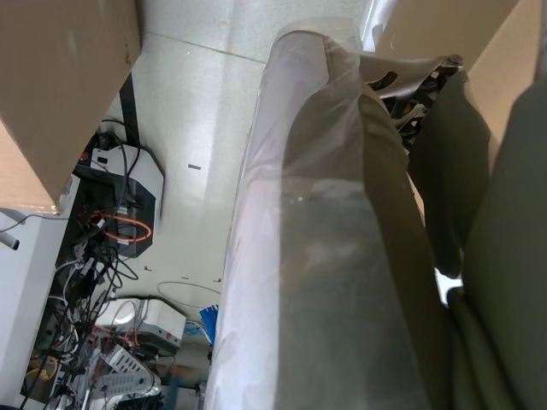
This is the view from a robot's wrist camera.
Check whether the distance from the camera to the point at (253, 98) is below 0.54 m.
no
